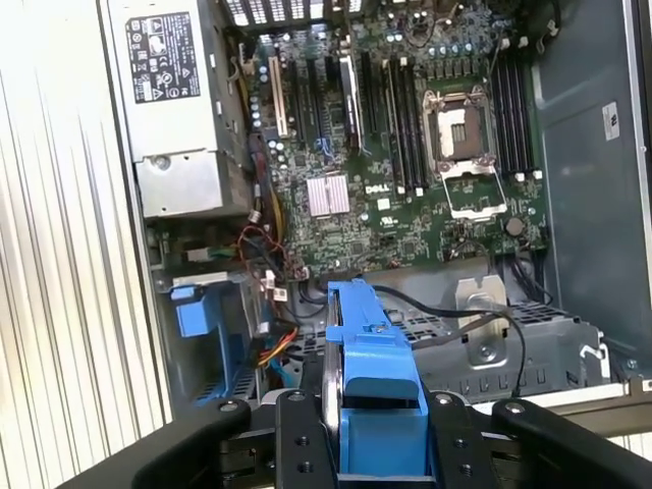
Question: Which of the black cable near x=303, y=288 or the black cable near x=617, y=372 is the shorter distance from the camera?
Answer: black cable near x=617, y=372

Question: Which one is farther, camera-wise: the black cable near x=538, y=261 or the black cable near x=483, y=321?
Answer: black cable near x=538, y=261

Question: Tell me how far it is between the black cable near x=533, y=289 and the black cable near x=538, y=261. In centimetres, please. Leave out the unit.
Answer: 3.5

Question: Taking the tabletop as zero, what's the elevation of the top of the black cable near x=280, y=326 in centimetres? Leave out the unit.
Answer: 16.1

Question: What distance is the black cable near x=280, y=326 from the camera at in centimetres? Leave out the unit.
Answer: 32.5

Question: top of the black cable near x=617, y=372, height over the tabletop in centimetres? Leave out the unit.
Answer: 13.5

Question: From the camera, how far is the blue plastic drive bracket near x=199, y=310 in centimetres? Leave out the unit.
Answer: 32.6

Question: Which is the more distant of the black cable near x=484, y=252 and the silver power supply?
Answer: black cable

